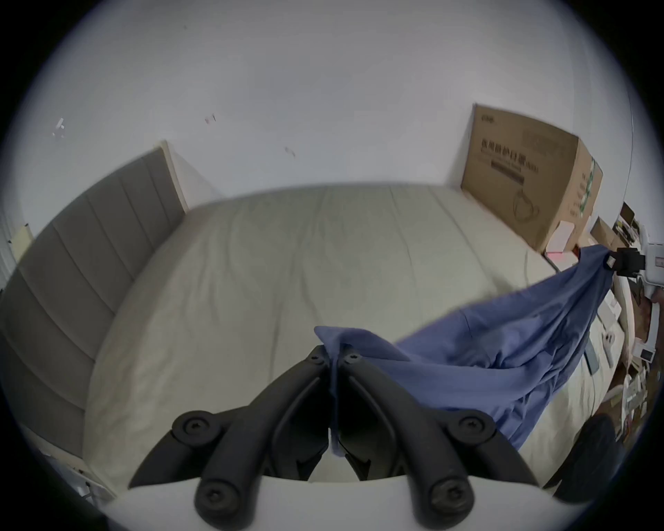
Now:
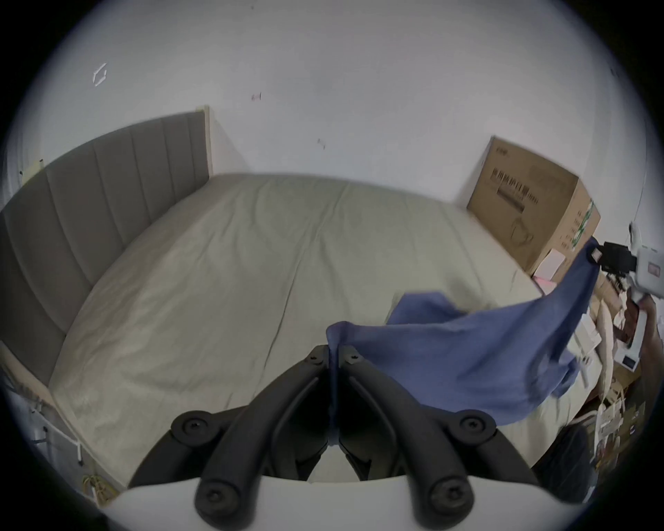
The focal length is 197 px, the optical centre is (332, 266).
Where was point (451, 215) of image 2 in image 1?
[445, 200]
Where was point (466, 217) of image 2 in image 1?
[461, 198]
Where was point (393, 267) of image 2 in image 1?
[377, 295]
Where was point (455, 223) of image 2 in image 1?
[449, 212]
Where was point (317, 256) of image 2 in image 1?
[289, 300]
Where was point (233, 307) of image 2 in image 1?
[215, 373]
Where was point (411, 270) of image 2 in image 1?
[400, 293]
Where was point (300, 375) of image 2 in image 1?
on the gripper
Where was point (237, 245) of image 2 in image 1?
[210, 300]
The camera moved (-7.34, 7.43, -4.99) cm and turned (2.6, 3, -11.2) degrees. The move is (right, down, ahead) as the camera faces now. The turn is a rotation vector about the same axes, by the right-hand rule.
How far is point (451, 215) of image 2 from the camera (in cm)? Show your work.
Same point in image 1: (445, 200)
Lens distortion: too large to triangulate
Depth by eye ~ 60.3 cm
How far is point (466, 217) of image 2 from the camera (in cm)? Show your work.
Same point in image 1: (461, 198)
Lens distortion: too large to triangulate
Depth by eye ~ 62.3 cm
